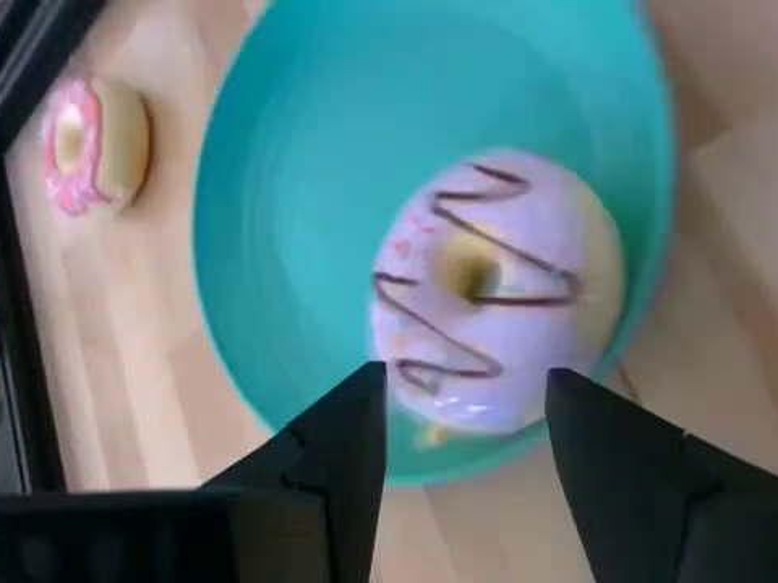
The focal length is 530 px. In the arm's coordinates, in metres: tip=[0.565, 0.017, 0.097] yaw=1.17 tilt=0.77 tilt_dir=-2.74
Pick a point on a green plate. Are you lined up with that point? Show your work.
Green plate: pixel (323, 193)
Where the gripper would land if it went straight down: (529, 386)
Offset right in the picture: about -0.102 m
Offset up in the picture: about 0.079 m
Picture right, in the arm's axes = (cos(yaw), sin(yaw)) = (cos(1.17), sin(1.17)) = (0.390, 0.921)
Picture up, in the arm's axes = (-sin(yaw), cos(yaw)) = (-0.921, 0.390)
Move = offset right * picture right + offset up * picture up = -0.102 * (0.390, 0.921) + 0.079 * (-0.921, 0.390) = (-0.113, -0.063) m
Target = tip + move = (0.565, 0.017) + (-0.113, -0.063) = (0.452, -0.046) m
Length of the move = sqrt((-0.113)^2 + (-0.063)^2) = 0.129 m
Lined up (within 0.02 m)? 0.129 >= 0.02, so no
